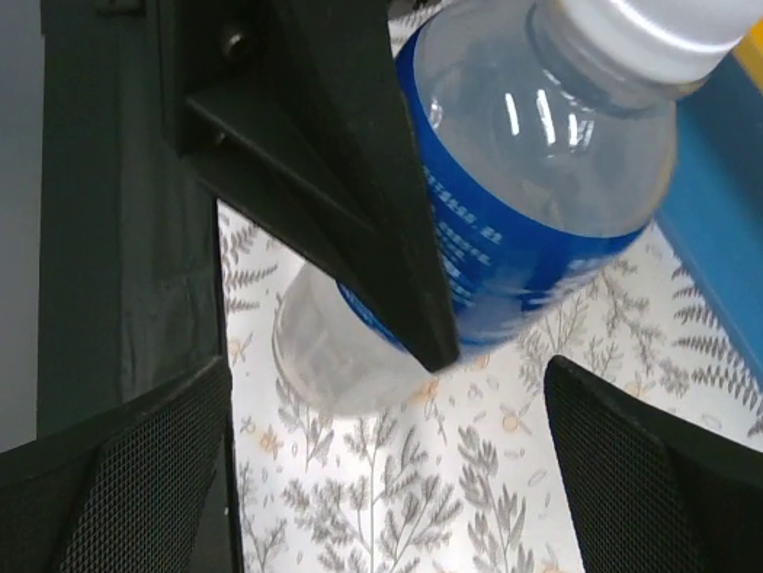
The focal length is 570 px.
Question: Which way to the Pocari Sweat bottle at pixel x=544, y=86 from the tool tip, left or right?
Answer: Right

